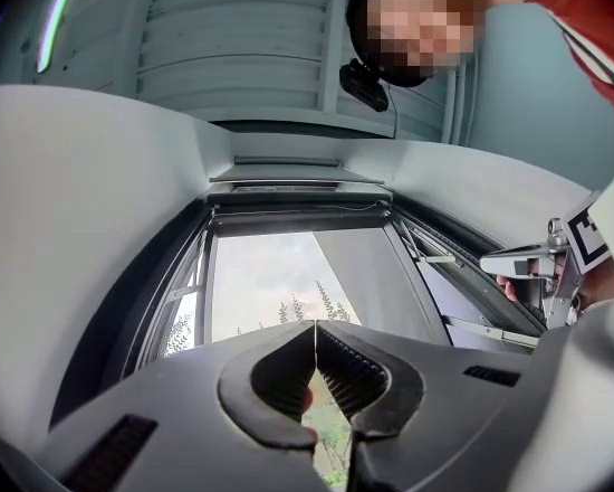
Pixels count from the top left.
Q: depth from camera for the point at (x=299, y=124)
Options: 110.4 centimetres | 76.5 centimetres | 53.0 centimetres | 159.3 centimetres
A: 110.4 centimetres
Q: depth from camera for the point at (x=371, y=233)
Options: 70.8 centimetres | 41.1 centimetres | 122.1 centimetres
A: 70.8 centimetres
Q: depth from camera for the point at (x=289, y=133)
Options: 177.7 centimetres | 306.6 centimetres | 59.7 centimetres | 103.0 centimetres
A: 103.0 centimetres
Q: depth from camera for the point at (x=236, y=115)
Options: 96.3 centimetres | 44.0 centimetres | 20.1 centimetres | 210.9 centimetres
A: 96.3 centimetres
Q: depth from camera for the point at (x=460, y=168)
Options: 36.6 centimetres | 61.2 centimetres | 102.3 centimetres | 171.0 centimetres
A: 36.6 centimetres
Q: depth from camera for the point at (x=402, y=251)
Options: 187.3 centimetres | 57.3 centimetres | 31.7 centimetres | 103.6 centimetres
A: 57.3 centimetres
